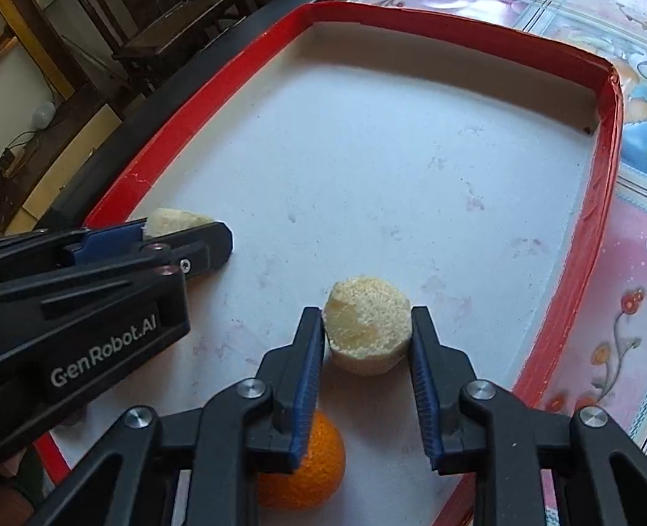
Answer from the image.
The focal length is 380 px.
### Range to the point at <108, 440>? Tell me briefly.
The distance between the lens and the point at <108, 440> is 2.5 inches.

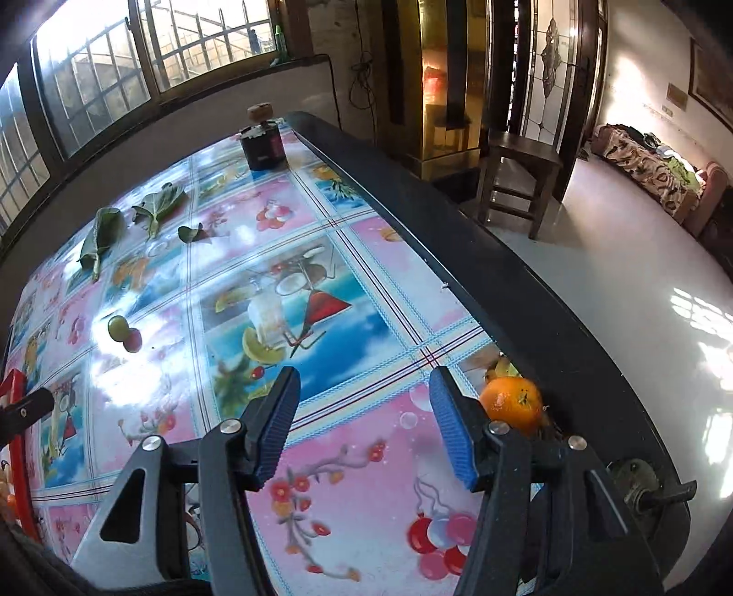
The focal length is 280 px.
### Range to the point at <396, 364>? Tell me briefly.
The distance between the lens and the point at <396, 364> is 6.4 inches.

